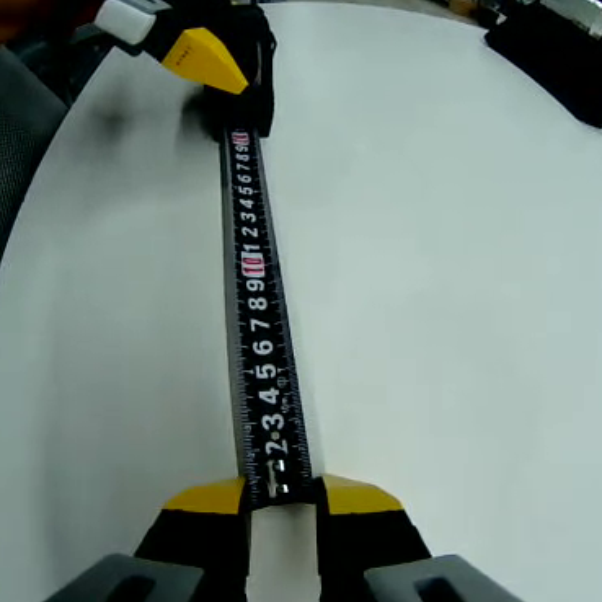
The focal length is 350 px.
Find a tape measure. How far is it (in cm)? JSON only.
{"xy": [265, 392], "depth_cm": 12.5}
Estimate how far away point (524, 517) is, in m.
0.109
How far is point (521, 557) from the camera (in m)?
0.100
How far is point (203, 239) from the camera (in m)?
0.175
